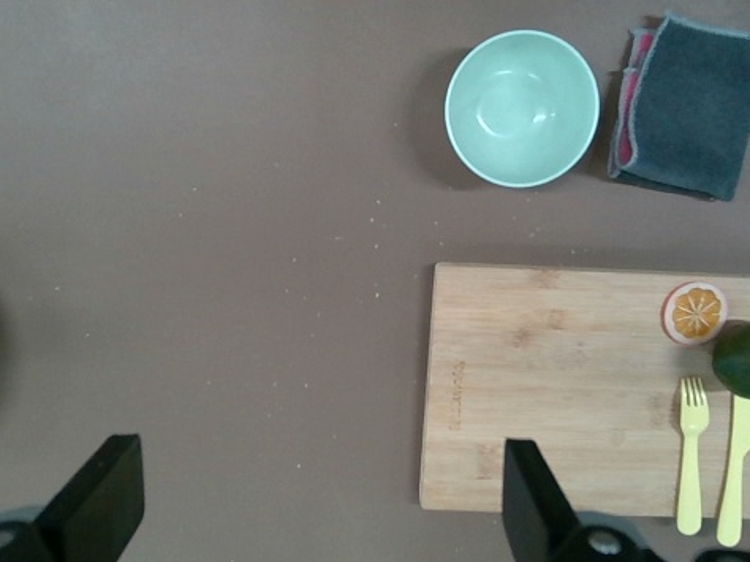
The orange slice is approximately 0.056 m in width.
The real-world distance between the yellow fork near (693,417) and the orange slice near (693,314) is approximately 0.096 m.
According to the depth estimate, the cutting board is 0.549 m from the camera.
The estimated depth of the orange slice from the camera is 0.538 m.
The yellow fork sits 0.549 m from the camera.
